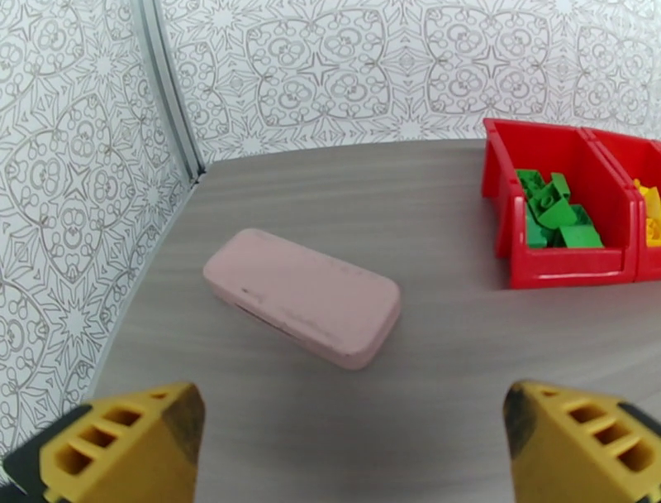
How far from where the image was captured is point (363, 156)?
44.4 centimetres

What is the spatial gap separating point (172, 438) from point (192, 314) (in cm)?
22.5

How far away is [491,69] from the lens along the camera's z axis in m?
0.41

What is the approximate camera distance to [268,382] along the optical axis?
0.22 m

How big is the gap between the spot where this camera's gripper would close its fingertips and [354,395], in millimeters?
132

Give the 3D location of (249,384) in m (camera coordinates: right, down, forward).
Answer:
(-0.069, 0.101, 0.224)

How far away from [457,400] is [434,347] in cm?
4.5

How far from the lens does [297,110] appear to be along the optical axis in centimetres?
47.3

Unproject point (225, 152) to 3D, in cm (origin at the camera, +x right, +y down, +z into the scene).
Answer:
(-19.5, -14.4, 52.3)

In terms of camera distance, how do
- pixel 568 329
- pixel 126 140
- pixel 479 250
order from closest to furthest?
1. pixel 568 329
2. pixel 479 250
3. pixel 126 140

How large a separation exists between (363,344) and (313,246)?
0.454 ft

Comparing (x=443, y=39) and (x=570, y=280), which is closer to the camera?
(x=570, y=280)

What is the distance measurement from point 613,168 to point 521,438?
0.925 ft

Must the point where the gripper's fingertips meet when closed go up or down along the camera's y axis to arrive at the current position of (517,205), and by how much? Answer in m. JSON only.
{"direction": "up", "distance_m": 0.074}

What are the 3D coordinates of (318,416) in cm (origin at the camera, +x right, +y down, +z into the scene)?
(-1.7, 11.3, 20.2)

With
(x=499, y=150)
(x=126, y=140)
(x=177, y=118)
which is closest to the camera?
(x=499, y=150)

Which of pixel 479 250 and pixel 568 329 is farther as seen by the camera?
pixel 479 250

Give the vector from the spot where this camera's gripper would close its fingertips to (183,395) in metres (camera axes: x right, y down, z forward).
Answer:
(-0.048, -0.005, -0.009)

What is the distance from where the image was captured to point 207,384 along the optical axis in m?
0.23

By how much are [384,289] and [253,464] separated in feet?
0.50

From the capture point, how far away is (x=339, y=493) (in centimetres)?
16.0

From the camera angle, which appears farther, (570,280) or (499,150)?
(499,150)

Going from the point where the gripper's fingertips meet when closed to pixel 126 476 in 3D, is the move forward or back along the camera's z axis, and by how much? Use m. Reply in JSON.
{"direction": "back", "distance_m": 0.042}

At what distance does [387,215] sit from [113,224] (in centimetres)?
33.5

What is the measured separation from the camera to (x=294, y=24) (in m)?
0.39

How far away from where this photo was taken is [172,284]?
310mm

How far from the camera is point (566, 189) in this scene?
290 millimetres
